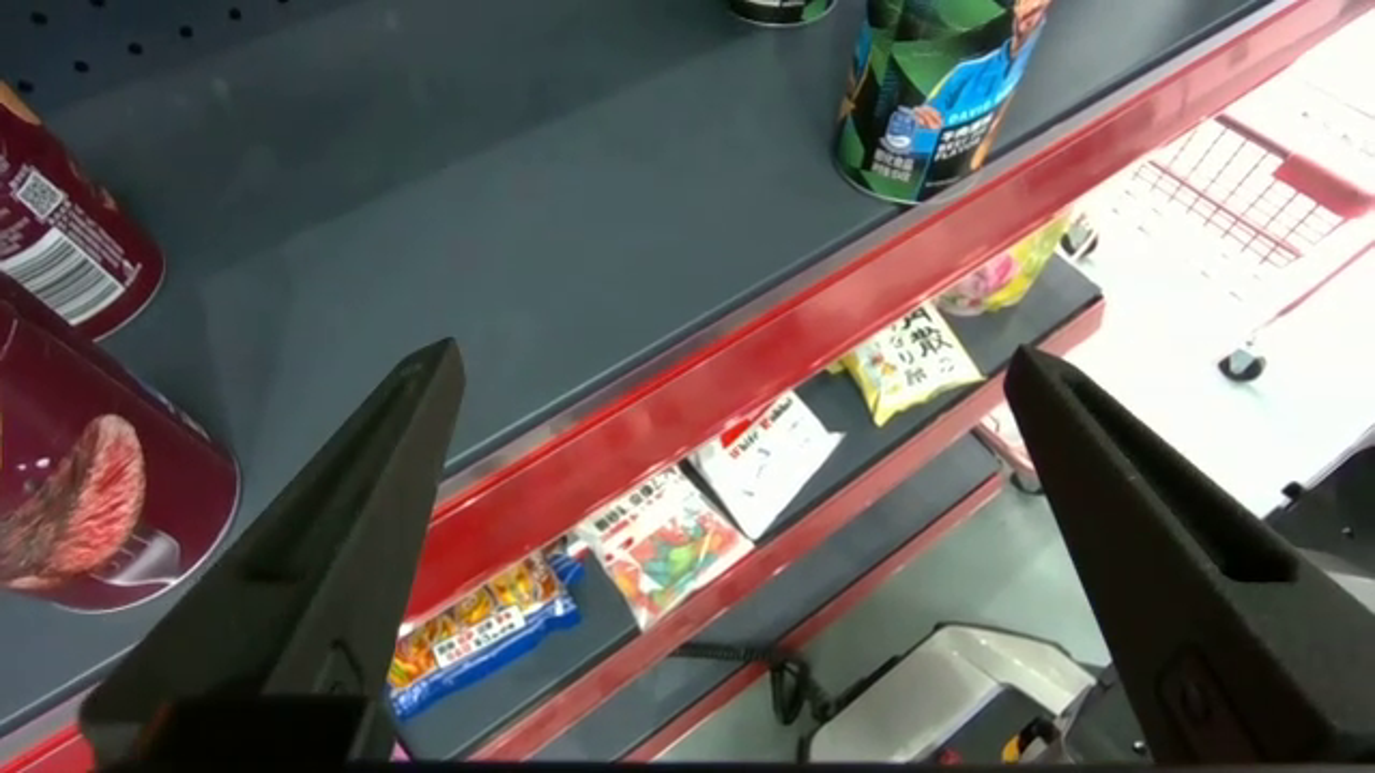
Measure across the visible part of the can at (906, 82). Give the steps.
True span ≈ 6.3 cm
Endpoints: (852, 67), (1006, 111)
Span in pixels = √((1006 − 852)² + (111 − 67)²) = 160 px
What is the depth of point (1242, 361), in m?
1.424
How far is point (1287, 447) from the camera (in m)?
1.352
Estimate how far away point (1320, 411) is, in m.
1.406
